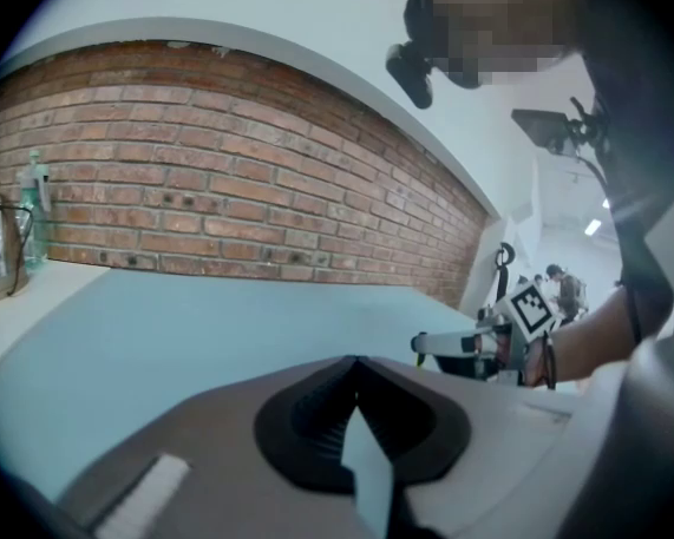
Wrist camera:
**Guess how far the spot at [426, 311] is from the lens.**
approx. 61.6cm

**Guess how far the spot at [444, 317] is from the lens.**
approx. 59.0cm

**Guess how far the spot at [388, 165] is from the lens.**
approx. 63.0cm

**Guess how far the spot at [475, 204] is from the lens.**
approx. 103.8cm

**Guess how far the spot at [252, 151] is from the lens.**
approx. 42.0cm

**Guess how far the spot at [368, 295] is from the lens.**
approx. 64.8cm

